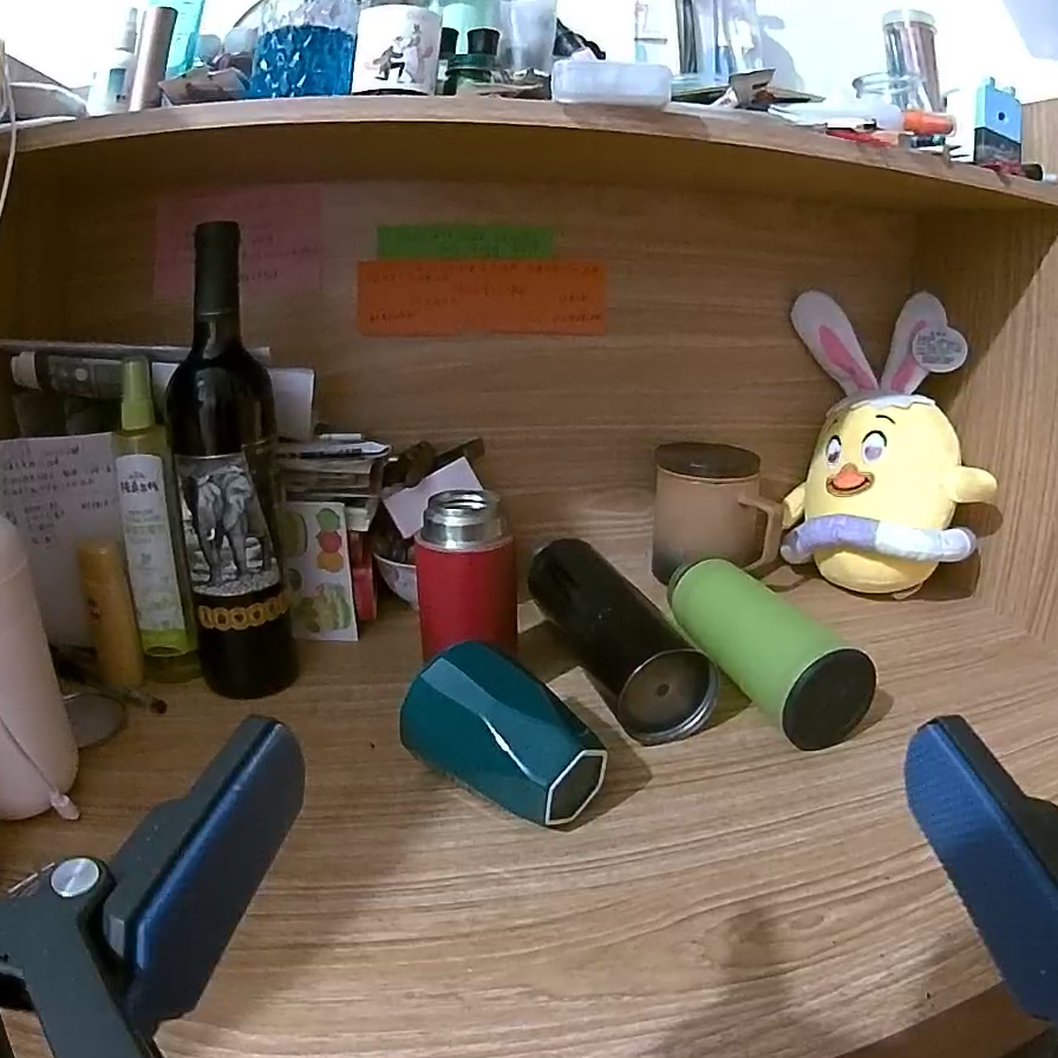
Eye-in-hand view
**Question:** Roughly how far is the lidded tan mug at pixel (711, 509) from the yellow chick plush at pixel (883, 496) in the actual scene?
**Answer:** I get 0.144 meters.

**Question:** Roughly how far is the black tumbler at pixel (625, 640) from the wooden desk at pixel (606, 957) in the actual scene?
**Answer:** I get 0.191 meters.

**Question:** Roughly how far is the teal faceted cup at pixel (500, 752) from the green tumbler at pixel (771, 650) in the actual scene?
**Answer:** I get 0.175 meters.

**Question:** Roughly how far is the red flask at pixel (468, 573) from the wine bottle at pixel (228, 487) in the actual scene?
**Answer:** I get 0.150 meters.

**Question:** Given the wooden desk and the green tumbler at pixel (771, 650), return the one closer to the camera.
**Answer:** I'd say the wooden desk.

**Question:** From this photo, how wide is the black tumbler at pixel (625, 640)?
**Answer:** roughly 0.058 meters

